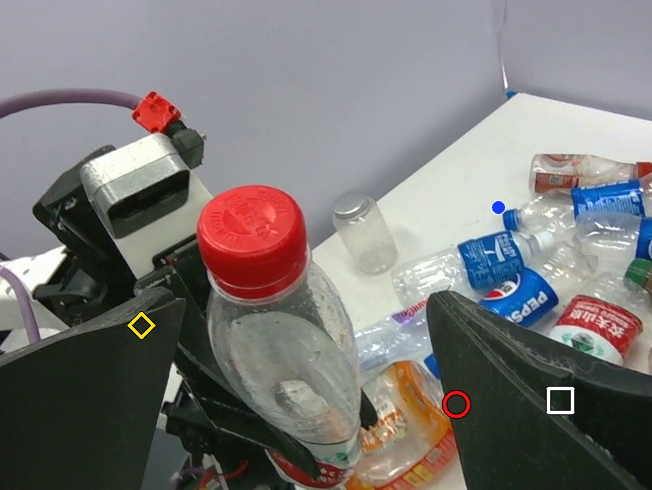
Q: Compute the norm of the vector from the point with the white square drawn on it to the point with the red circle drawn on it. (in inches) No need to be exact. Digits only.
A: 2
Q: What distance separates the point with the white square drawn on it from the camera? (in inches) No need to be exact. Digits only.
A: 3
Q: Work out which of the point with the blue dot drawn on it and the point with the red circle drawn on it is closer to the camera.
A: point with the red circle drawn on it
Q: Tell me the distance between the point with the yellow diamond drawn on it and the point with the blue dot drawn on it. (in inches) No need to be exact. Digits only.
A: 27
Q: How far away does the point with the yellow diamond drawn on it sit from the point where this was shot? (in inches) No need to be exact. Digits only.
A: 4
